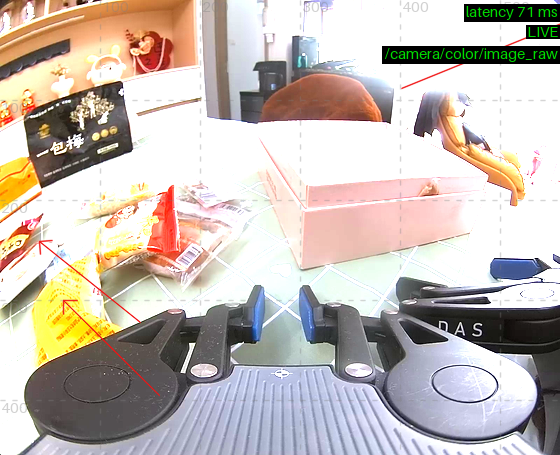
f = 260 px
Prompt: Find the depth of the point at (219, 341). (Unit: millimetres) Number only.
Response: 74

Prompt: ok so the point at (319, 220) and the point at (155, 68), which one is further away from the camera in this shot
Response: point at (155, 68)

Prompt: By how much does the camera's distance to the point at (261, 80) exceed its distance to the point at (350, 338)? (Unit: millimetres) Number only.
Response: 2126

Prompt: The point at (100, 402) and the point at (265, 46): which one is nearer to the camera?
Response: point at (100, 402)

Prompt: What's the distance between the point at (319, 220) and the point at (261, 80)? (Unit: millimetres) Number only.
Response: 2495

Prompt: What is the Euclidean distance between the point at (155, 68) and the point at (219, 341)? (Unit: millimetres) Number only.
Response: 1744

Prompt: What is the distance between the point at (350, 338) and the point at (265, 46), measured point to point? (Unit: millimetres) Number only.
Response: 2780

